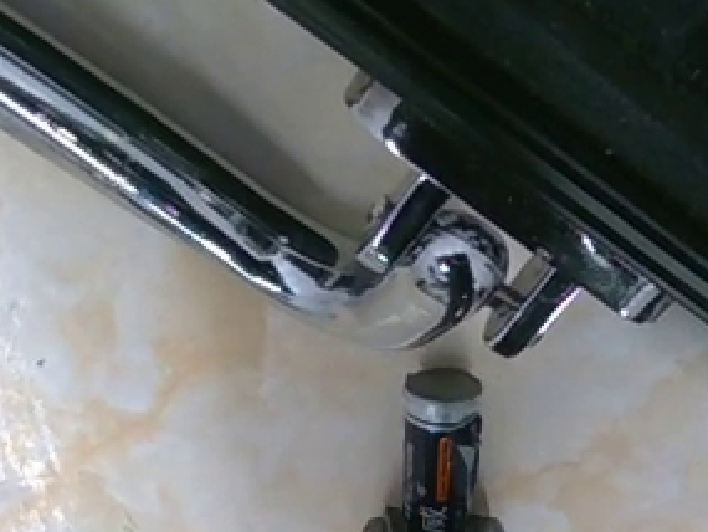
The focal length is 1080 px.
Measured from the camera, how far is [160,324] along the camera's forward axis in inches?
5.55

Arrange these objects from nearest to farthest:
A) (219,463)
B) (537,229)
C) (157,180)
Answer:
1. (537,229)
2. (157,180)
3. (219,463)

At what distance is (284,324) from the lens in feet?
0.456

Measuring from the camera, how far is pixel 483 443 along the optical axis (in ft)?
0.468

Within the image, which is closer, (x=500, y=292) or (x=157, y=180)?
(x=500, y=292)

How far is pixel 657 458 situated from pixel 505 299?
0.169 feet

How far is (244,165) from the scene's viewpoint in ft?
0.433

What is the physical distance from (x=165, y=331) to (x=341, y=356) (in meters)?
0.023

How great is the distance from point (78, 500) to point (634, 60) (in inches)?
3.88

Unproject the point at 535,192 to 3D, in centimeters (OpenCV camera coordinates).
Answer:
(1.6, -0.6, 9.3)

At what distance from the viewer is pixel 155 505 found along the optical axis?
0.150m

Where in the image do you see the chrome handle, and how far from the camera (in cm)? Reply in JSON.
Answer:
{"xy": [40, 137], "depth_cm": 12.5}

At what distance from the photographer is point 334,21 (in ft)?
0.289

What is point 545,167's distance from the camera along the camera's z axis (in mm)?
91

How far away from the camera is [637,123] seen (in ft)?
0.281

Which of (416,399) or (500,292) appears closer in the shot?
(500,292)

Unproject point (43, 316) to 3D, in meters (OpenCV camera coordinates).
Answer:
(-0.039, 0.007, 0.142)

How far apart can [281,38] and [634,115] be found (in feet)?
0.176
